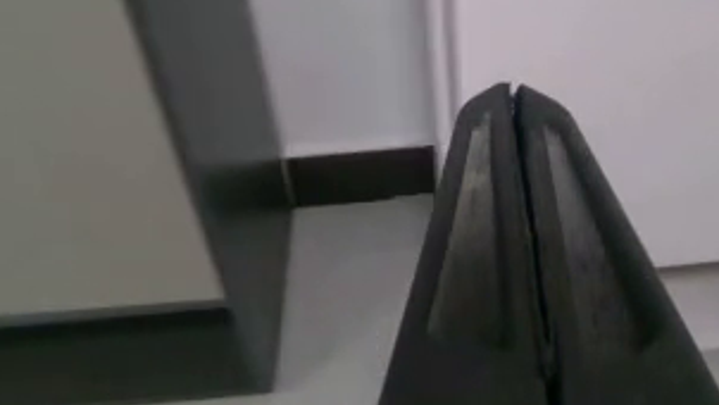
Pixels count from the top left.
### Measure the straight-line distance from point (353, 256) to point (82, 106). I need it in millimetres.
423 millimetres.

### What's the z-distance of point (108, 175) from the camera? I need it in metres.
0.589 metres.

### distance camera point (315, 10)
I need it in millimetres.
815 millimetres.

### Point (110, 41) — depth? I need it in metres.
0.512 metres.

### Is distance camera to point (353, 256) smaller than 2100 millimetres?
Yes.

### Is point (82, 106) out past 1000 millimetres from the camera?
No.

